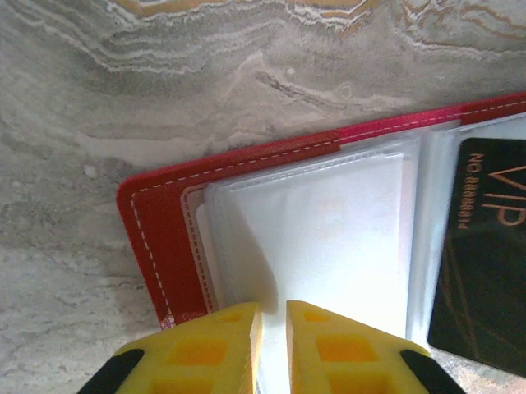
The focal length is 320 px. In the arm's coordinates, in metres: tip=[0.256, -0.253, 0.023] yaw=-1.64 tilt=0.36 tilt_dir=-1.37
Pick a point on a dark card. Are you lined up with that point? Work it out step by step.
Dark card: pixel (479, 308)
Spot straight below the gripper: (265, 306)
Gap right in the image ≈ 0.073 m
Gap up in the image ≈ -0.009 m
Image right, in the arm's axes = (cos(yaw), sin(yaw)) = (cos(-1.64), sin(-1.64)) = (-0.069, -0.998)
Image up, in the arm's axes = (-sin(yaw), cos(yaw)) = (0.998, -0.069)
Move = gap right * image right + gap up * image up = 0.073 * (-0.069, -0.998) + (-0.009) * (0.998, -0.069) = (-0.014, -0.072) m
New position = tip + move = (0.256, -0.253) + (-0.014, -0.072) = (0.242, -0.325) m
Length of the move = sqrt((-0.014)^2 + (-0.072)^2) = 0.073 m
Lined up (within 0.02 m)? 0.073 >= 0.02, so no
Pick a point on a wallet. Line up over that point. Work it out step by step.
Wallet: pixel (339, 219)
Spot straight below the gripper: (265, 306)
Gap right in the image ≈ 0.023 m
Gap up in the image ≈ 0.026 m
Image right, in the arm's axes = (cos(yaw), sin(yaw)) = (cos(-1.64), sin(-1.64)) = (-0.069, -0.998)
Image up, in the arm's axes = (-sin(yaw), cos(yaw)) = (0.998, -0.069)
Move = gap right * image right + gap up * image up = 0.023 * (-0.069, -0.998) + 0.026 * (0.998, -0.069) = (0.024, -0.025) m
New position = tip + move = (0.256, -0.253) + (0.024, -0.025) = (0.280, -0.278) m
Length of the move = sqrt(0.024^2 + (-0.025)^2) = 0.035 m
Lined up before moving (within 0.02 m)? 0.035 >= 0.02, so no
